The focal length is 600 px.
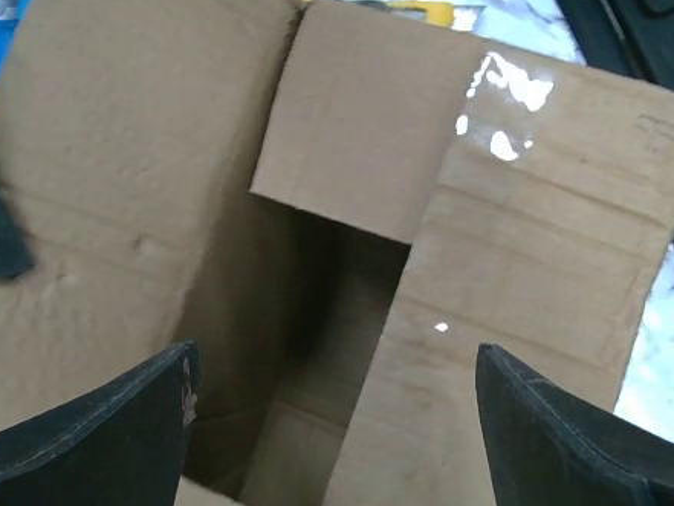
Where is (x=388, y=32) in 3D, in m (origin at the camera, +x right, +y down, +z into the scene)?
(0.018, -0.074, 0.205)

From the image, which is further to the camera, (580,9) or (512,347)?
(580,9)

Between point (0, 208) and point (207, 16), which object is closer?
point (0, 208)

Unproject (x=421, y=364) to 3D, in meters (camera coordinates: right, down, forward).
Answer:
(0.026, 0.035, 0.185)

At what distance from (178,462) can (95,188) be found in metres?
0.100

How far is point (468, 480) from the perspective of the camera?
17.8cm

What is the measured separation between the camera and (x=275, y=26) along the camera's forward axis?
0.207 meters

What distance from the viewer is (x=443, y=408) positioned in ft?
0.597

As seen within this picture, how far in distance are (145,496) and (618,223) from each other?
5.94 inches

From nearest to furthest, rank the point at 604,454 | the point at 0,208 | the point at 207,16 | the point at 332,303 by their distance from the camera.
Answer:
the point at 604,454, the point at 0,208, the point at 207,16, the point at 332,303

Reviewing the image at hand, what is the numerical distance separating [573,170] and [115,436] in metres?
0.151

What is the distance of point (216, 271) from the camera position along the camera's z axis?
0.212 m

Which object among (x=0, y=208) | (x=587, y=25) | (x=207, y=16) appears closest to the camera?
(x=0, y=208)

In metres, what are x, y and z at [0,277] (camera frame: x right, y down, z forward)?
(-0.100, 0.007, 0.182)

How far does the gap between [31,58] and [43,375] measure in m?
0.101

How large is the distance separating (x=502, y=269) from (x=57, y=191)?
5.62 inches

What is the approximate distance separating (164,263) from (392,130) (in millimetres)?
86

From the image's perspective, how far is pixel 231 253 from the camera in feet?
0.716

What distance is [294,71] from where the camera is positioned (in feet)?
0.679

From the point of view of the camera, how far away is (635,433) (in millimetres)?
87

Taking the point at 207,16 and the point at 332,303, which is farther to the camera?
the point at 332,303

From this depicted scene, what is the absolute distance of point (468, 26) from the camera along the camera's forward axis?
1.293ft

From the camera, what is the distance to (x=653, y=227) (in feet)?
0.586
